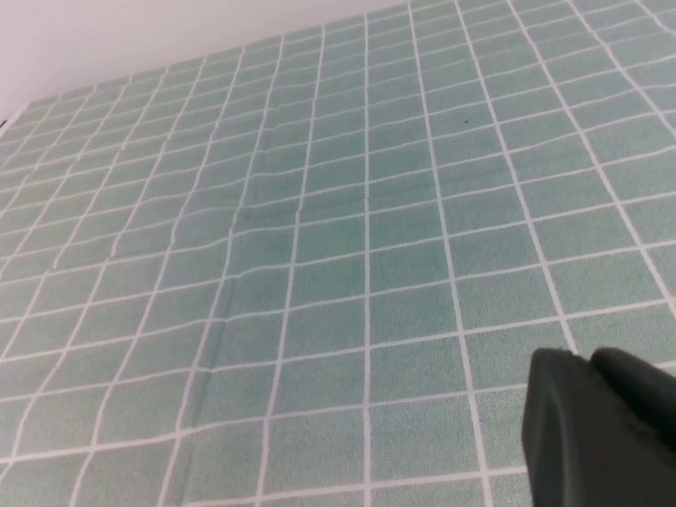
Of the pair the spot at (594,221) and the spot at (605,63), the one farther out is the spot at (605,63).
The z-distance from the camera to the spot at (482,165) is 39 cm.
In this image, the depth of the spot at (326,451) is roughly 26 cm.
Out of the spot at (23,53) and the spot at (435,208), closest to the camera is the spot at (435,208).
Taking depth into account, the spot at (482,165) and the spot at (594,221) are 9 cm apart.
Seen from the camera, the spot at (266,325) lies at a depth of 34 cm.
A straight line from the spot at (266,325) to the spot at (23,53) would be 58 cm long.
